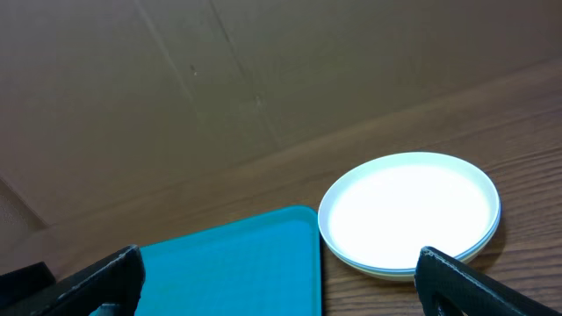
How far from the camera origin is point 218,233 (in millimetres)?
452

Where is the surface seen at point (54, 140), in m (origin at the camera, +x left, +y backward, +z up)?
(0.589, -0.742, 0.042)

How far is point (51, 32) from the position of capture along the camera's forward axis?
2.000 ft

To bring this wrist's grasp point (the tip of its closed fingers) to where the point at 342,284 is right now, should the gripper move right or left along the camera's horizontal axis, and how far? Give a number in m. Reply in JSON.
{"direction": "right", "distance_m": 0.065}

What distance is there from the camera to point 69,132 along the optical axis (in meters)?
0.72

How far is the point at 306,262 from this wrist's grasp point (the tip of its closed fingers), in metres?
0.26

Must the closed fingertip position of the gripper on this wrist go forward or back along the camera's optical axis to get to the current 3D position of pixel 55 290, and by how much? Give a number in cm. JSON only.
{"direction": "back", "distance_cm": 3.2}

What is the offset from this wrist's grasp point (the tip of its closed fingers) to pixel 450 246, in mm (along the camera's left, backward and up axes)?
(-164, -175, -50)

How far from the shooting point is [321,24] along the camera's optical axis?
1.751ft

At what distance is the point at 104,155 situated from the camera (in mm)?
742

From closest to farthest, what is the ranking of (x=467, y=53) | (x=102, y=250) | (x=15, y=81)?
(x=467, y=53)
(x=102, y=250)
(x=15, y=81)

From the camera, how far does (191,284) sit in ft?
1.25

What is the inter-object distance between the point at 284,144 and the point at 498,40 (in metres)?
0.45

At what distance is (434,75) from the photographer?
548 millimetres

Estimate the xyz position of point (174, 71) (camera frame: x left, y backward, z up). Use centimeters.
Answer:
(22.5, -61.3, 18.4)

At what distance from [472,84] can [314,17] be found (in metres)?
0.33

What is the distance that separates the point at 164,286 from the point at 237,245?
0.12 meters

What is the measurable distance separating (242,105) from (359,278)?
1.460 feet

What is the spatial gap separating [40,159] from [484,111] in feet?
3.41

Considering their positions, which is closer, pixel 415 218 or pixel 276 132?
pixel 415 218

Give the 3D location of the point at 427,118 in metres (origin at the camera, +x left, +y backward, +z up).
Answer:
(-0.266, -0.506, 0.069)

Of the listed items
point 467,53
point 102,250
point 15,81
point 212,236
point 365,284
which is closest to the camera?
point 365,284

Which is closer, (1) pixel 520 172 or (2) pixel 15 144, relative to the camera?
(1) pixel 520 172

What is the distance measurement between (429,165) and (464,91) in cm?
27.0

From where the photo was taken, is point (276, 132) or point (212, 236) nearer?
point (212, 236)

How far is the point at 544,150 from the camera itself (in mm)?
330

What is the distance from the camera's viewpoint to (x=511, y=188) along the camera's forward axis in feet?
1.00
